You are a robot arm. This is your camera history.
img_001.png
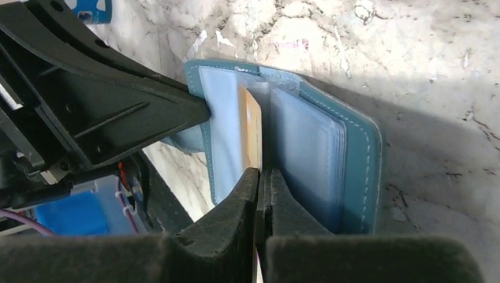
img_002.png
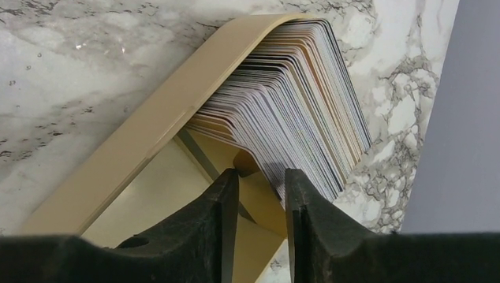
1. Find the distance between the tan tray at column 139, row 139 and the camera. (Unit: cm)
13.2 cm
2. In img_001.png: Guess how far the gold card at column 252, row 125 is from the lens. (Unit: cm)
15.7 cm
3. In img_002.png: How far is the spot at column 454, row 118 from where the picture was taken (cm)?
39.3 cm
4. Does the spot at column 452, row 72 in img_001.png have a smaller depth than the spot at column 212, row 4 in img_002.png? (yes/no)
Yes
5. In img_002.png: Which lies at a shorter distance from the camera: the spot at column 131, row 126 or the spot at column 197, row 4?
The spot at column 131, row 126
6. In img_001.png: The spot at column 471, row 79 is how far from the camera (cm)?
8.9 cm
